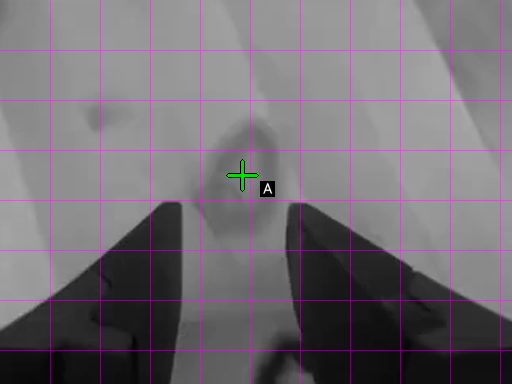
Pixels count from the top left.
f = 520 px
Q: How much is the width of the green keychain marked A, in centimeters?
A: Roughly 4.1 cm.
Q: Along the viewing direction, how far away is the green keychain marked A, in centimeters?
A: Roughly 27.7 cm.
